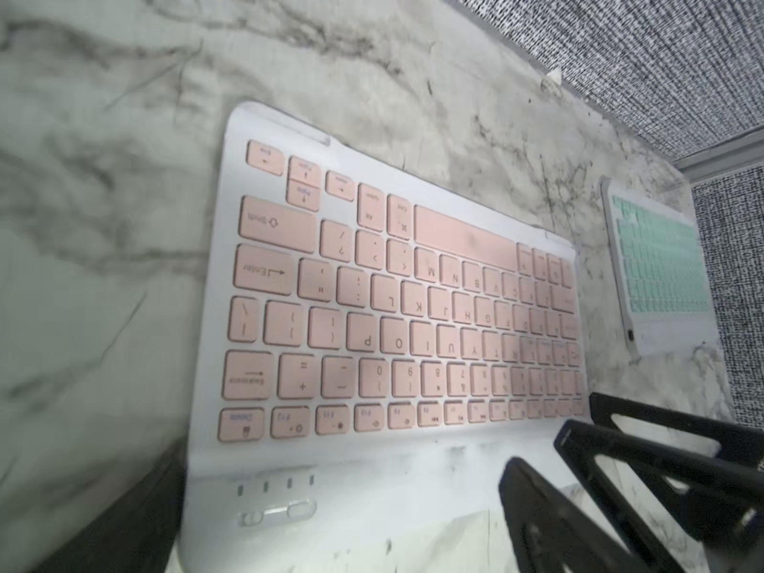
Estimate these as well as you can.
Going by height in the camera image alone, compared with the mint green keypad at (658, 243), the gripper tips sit lower.
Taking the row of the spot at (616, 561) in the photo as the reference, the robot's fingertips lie above it.
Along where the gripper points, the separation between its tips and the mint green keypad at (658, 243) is 25.4 centimetres.
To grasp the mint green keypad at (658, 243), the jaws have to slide right.
